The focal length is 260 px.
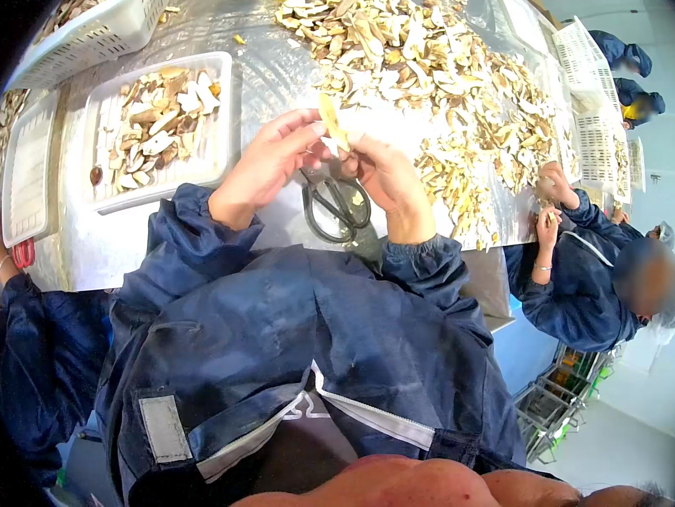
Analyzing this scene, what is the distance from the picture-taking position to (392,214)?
0.337 m

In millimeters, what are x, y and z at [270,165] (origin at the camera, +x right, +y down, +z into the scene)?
(-73, -93, 260)

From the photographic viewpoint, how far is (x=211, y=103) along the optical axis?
0.289m

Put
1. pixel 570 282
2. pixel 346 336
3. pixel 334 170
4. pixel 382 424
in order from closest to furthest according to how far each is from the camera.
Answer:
pixel 382 424
pixel 346 336
pixel 334 170
pixel 570 282

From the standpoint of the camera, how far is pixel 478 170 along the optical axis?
467 millimetres

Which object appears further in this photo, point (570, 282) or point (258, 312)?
point (570, 282)

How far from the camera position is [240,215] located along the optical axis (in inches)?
10.97

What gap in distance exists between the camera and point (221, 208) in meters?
0.263

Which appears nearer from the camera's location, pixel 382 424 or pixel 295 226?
pixel 382 424

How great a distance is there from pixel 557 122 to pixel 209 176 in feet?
3.351

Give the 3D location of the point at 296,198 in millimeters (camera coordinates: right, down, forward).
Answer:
(-63, -82, 378)

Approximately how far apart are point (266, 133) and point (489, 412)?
36.0 centimetres

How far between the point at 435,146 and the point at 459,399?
421 millimetres

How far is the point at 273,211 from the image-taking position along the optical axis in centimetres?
36.9

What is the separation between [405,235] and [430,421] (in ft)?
0.790

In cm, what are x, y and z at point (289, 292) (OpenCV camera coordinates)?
(-3.8, 3.0, 19.9)

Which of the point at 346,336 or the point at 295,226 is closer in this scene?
the point at 346,336

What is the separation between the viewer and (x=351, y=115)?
1.239 feet

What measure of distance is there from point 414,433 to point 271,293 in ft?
0.481

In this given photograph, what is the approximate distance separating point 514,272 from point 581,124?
28.61 inches

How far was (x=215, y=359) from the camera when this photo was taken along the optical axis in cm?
16.0

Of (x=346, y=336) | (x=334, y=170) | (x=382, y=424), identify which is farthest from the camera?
(x=334, y=170)

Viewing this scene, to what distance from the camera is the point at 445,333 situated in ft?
0.819
